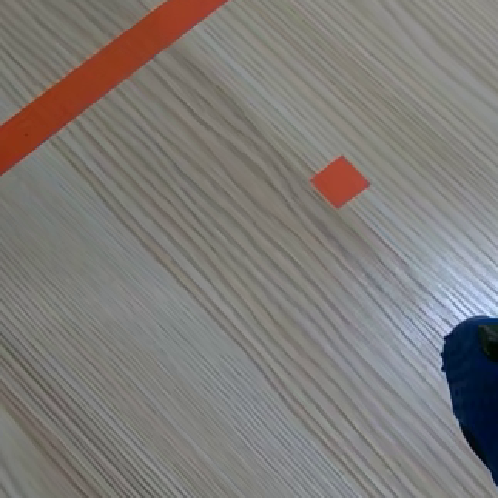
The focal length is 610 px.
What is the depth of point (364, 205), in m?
0.275
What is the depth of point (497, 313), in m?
0.266
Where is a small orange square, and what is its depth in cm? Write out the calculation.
Position in the image: (339, 182)
Opposite edges: (325, 196), (355, 169)
Size in pixels = √((355 − 325)² + (196 − 169)²) = 40 px
Physical size ≈ 1.9 cm
Depth = focal length × physical size / size in pixels = 610 × 1.9 / 40 = 29.0 cm
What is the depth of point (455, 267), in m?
0.270
